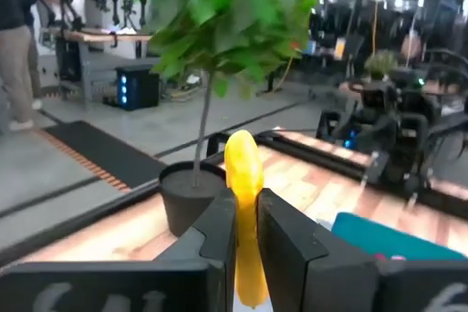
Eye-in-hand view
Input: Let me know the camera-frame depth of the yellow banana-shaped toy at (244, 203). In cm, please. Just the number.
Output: 10.0
